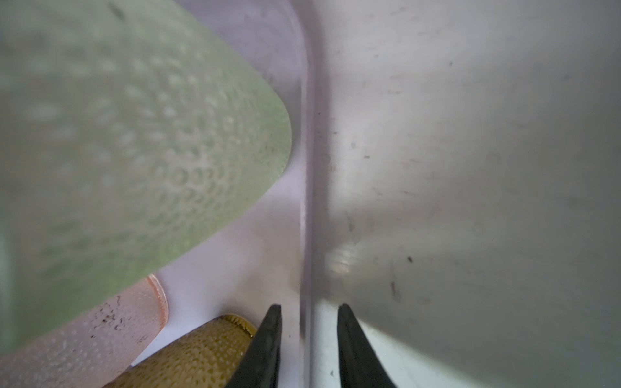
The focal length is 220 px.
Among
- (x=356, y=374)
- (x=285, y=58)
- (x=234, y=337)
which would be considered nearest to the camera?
(x=356, y=374)

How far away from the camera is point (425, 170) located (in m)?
0.075

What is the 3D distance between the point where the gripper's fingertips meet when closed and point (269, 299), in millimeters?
32

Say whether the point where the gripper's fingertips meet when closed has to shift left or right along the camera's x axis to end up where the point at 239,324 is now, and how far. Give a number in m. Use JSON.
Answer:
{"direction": "left", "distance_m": 0.040}

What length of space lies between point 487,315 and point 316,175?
0.077m

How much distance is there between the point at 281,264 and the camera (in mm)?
110

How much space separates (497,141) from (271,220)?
0.090 m

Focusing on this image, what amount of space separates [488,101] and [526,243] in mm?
43

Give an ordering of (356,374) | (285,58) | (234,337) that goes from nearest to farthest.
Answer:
1. (356,374)
2. (285,58)
3. (234,337)

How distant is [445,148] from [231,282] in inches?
4.98

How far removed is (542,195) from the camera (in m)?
0.064

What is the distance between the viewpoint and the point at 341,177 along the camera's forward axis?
0.290ft

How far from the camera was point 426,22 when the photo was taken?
0.217 feet

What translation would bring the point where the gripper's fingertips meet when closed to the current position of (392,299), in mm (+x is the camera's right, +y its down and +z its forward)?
(36, -8, -3)

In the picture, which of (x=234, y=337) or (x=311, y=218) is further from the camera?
(x=234, y=337)

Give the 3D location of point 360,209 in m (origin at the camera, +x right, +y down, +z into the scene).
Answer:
(0.021, 0.007, 0.088)

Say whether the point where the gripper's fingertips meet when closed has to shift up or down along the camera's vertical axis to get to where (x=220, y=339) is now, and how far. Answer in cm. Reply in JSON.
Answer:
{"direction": "down", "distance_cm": 2.3}

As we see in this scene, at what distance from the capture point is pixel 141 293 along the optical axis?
155mm

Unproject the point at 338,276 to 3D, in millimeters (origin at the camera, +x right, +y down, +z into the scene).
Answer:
(13, 37, 100)

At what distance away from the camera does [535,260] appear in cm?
6.7

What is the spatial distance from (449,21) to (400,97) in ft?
0.073

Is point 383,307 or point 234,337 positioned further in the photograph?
point 234,337

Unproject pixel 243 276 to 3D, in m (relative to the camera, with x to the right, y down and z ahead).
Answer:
(-0.037, 0.046, 0.124)

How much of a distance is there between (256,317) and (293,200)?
74 millimetres

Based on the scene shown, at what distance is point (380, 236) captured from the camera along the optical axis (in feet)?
0.288

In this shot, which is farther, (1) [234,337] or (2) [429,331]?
(1) [234,337]

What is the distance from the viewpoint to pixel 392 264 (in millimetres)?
88
